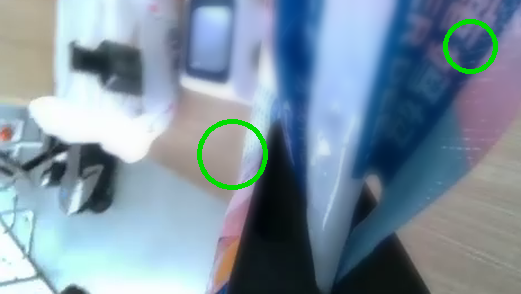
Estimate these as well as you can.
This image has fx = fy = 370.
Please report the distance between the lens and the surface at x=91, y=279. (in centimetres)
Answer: Roughly 217 cm.
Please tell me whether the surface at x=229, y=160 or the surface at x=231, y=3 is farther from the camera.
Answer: The surface at x=229, y=160.
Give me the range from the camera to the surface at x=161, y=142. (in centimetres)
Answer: Roughly 57 cm.
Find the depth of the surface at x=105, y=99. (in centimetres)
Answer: Roughly 55 cm.
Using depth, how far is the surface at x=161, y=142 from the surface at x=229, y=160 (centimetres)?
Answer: Roughly 15 cm.
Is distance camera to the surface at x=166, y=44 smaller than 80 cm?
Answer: Yes.
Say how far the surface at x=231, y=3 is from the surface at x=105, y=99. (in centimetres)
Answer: Roughly 27 cm.
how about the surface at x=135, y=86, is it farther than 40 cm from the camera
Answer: Yes.
